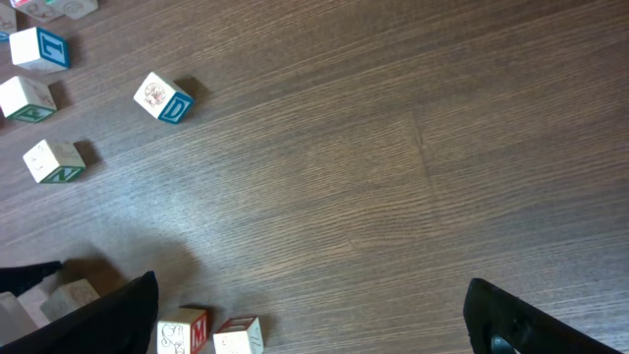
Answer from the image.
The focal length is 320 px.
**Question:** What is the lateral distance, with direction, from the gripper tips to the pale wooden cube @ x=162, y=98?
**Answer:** 12.9cm left

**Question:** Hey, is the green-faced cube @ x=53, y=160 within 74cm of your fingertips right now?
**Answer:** yes

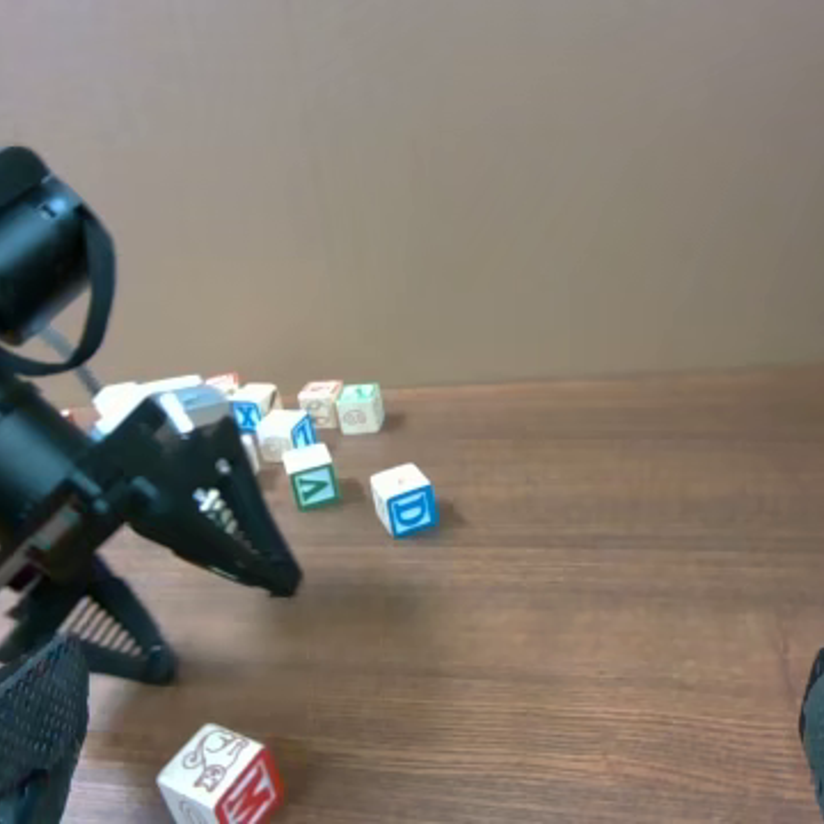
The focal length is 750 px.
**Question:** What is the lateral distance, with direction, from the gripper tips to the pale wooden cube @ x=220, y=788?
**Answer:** 8.3cm left

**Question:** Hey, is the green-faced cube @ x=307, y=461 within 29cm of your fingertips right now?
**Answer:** no

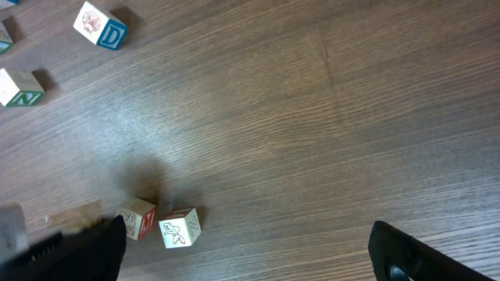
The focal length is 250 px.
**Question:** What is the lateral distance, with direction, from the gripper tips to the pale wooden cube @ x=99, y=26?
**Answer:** 14.5cm left

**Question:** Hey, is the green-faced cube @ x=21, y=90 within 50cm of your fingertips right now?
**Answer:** yes

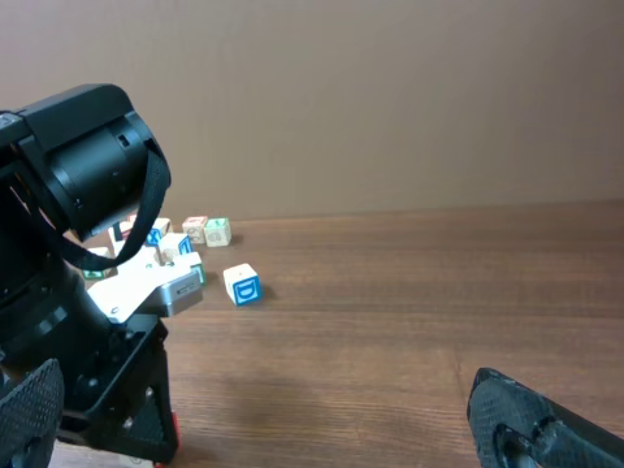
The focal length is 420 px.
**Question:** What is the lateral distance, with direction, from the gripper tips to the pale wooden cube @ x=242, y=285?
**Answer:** 2.8cm left

